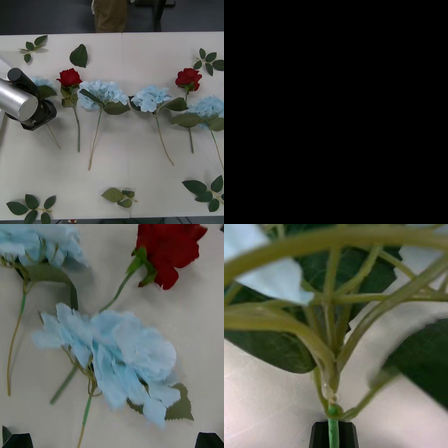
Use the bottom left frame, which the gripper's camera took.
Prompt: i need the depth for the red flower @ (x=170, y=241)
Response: About 0.197 metres.

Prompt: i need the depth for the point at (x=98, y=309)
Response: About 0.278 metres.

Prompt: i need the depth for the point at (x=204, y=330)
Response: About 0.244 metres.

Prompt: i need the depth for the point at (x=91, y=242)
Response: About 0.286 metres.

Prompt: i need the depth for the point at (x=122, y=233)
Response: About 0.276 metres.

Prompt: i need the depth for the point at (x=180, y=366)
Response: About 0.248 metres.

